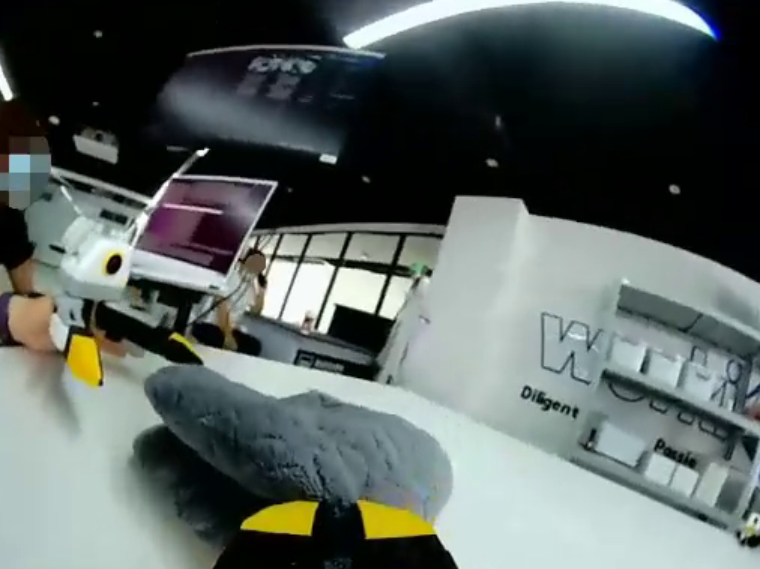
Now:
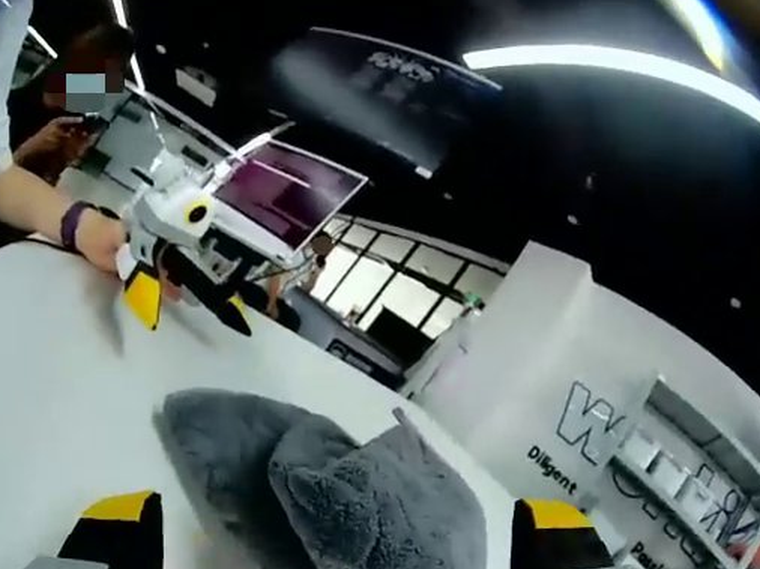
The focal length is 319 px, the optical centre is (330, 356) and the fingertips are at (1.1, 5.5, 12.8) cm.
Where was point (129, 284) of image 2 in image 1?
[68, 352]
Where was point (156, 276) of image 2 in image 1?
[91, 335]
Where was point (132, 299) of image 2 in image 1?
[74, 365]
